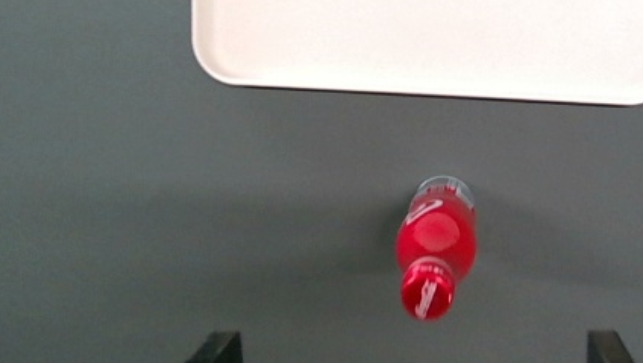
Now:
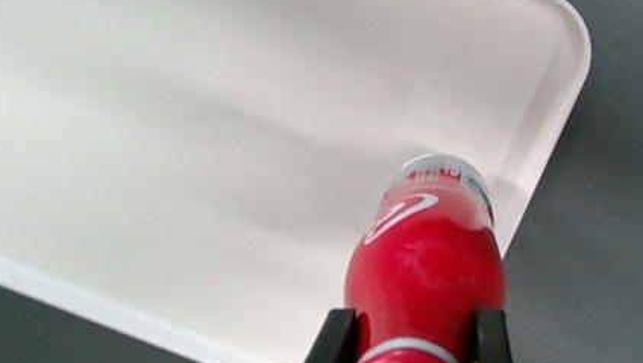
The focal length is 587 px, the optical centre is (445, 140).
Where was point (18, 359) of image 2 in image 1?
[376, 133]
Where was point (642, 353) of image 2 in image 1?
out of view
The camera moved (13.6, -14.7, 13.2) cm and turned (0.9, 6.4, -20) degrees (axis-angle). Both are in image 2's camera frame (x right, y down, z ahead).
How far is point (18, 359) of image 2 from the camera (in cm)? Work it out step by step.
Match in image 1: (376, 133)
Lens distortion: small
Corrected for the turn = (376, 133) rotated by (-0.9, -6.4, 20) degrees = (315, 107)
Shift in x = 315 - 18 = 297 px
Pixels from centre = 315 - 445 = -130 px
Depth = (focal length * move right - pixels from centre * move ahead) / shift = (587 * 13.6 - (-130) * 13.2) / 297 = (7983.2 - (-1716)) / 297 = 9699.2 / 297 = 32.7 cm
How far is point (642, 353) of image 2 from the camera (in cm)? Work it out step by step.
Match in image 1: out of view, so can't triangulate
Depth ≈ 33.3 cm
